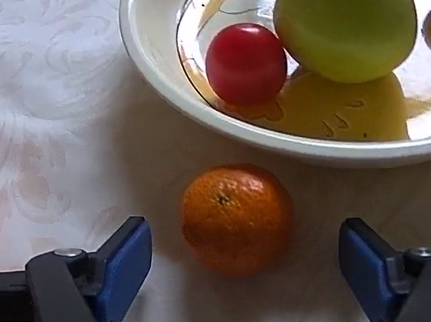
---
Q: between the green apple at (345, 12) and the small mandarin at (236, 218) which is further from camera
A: the green apple
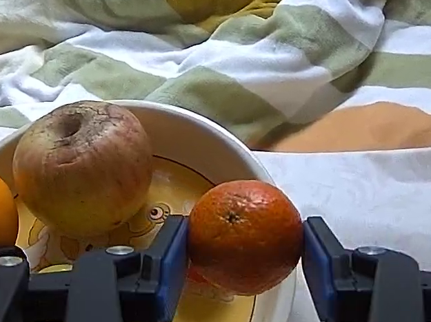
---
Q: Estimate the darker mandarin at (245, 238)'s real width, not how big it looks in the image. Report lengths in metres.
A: 0.029 m
